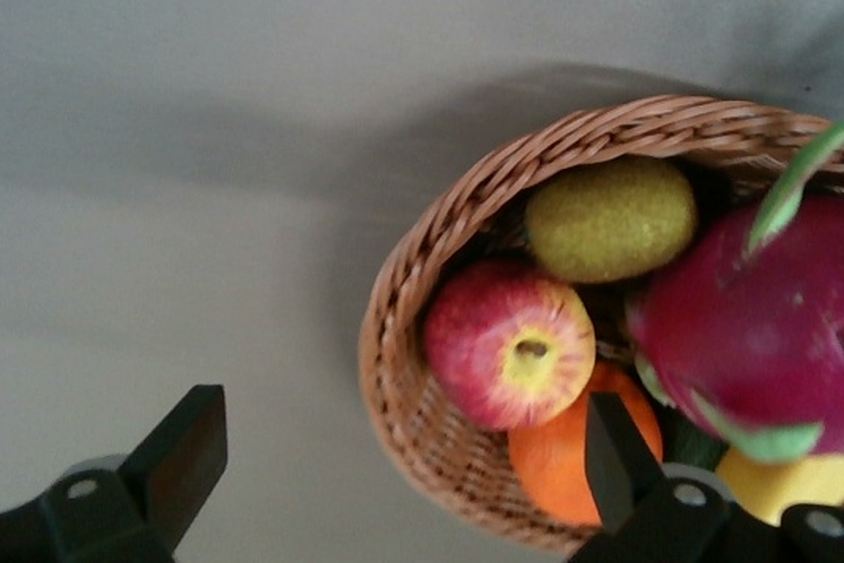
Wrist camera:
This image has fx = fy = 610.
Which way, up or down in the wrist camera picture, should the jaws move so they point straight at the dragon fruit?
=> Up
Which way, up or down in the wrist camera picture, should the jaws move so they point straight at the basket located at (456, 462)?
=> Down
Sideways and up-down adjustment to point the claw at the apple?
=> Right by 35 mm, up by 3 mm
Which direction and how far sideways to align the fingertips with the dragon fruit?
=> Right by 123 mm
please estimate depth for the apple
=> 238 mm
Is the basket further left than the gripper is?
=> No
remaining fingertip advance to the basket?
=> 128 mm
